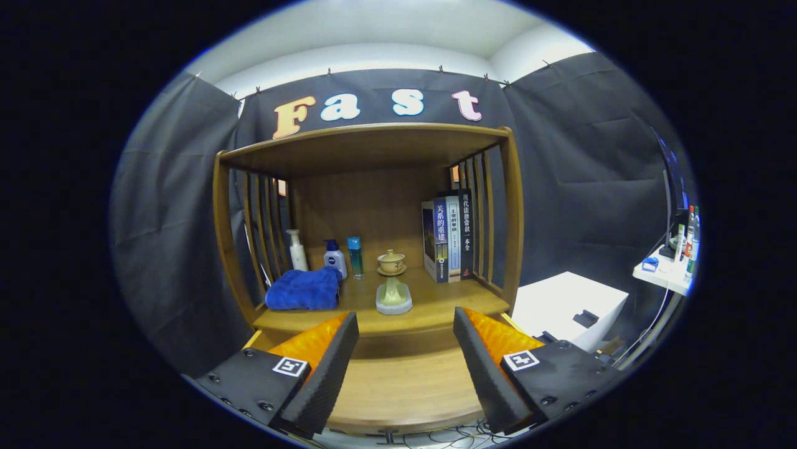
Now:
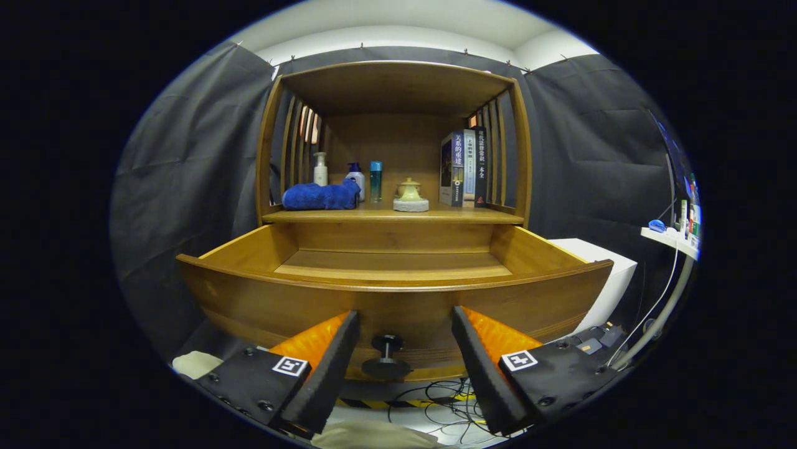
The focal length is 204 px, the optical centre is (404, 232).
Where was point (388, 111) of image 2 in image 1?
[360, 170]
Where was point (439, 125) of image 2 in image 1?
[419, 182]
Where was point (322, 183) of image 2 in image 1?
[301, 268]
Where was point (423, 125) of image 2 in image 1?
[399, 182]
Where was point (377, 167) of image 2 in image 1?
[355, 245]
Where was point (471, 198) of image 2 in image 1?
[456, 273]
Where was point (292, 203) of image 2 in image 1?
[276, 306]
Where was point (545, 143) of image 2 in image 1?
[530, 169]
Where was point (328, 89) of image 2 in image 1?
[284, 160]
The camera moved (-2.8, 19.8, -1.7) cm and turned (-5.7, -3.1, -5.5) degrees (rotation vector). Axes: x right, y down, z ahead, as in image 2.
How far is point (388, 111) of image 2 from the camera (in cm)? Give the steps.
Match in image 1: (360, 170)
Lens distortion: too large to triangulate
Depth by eye ≈ 61.4 cm
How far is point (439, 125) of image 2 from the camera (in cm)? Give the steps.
Match in image 1: (419, 182)
Lens distortion: too large to triangulate
Depth by eye ≈ 65.1 cm
